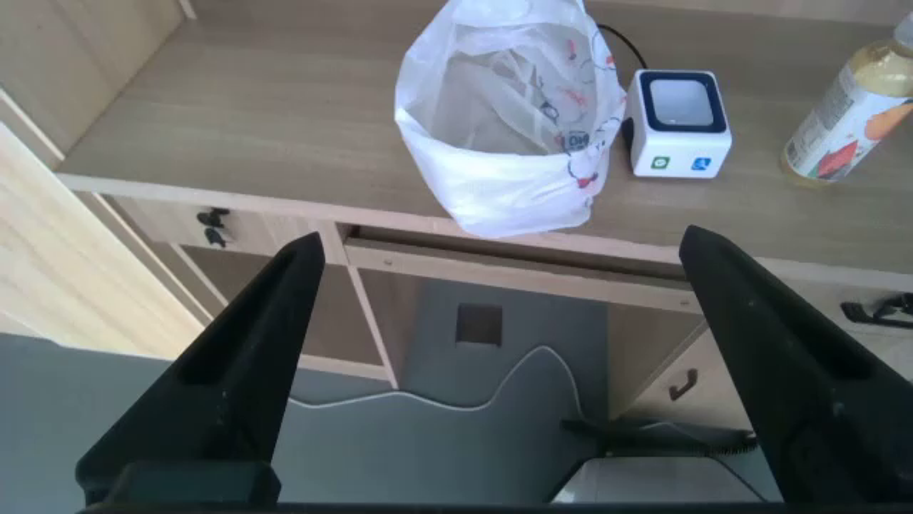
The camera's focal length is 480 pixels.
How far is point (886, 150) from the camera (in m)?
0.568
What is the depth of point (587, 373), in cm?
112.5
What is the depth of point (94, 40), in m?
0.564
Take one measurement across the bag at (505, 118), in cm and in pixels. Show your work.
Real size ≈ 22.2 cm
Endpoints: (395, 118), (621, 118)
Apparent size = 621 - 395 = 226 px
